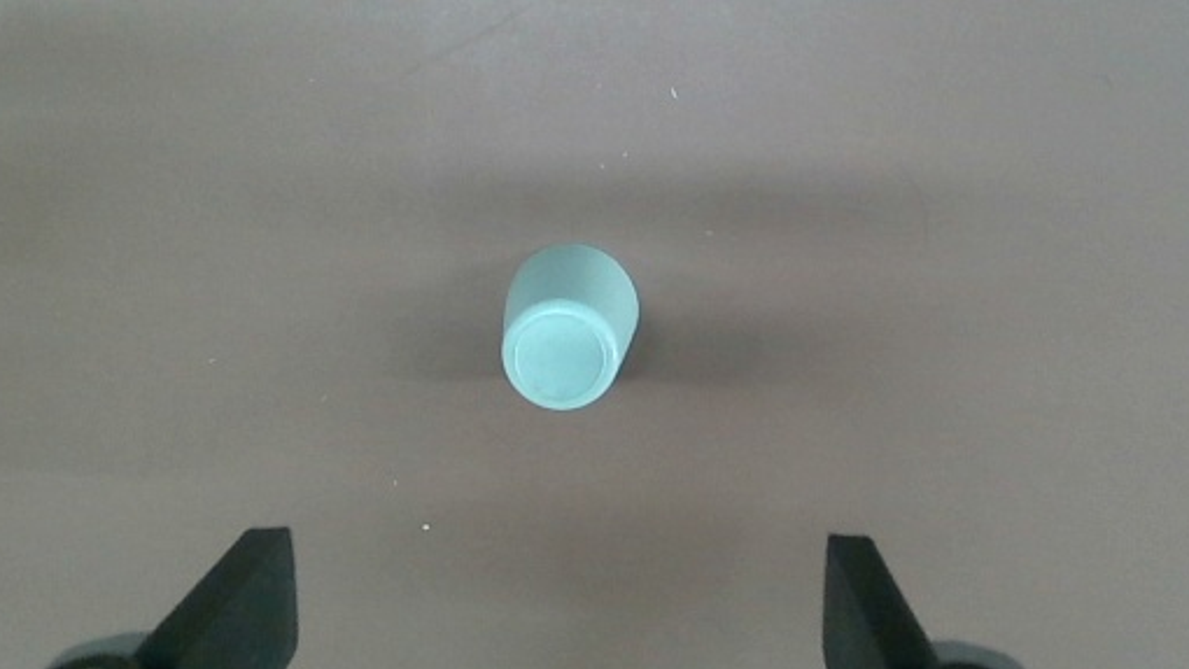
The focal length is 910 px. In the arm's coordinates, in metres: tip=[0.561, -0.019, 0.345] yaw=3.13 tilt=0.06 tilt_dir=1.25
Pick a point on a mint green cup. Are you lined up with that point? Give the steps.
Mint green cup: pixel (572, 301)
Going straight down, the gripper lands at: (614, 225)
Offset right in the picture ≈ -0.018 m
Offset up in the picture ≈ -0.023 m
Picture right, in the arm's axes = (cos(yaw), sin(yaw)) = (cos(3.13), sin(3.13)) = (-1.000, 0.012)
Picture up, in the arm's axes = (-sin(yaw), cos(yaw)) = (-0.012, -1.000)
Move = offset right × picture right + offset up × picture up = -0.018 × (-1.000, 0.012) + (-0.023) × (-0.012, -1.000) = (0.018, 0.023) m
New position = tip + move = (0.561, -0.019) + (0.018, 0.023) = (0.579, 0.004) m
Distance to move = √(0.018² + 0.023²) = 0.029 m
Lined up (within 0.02 m)? 0.029 ≥ 0.02, so no
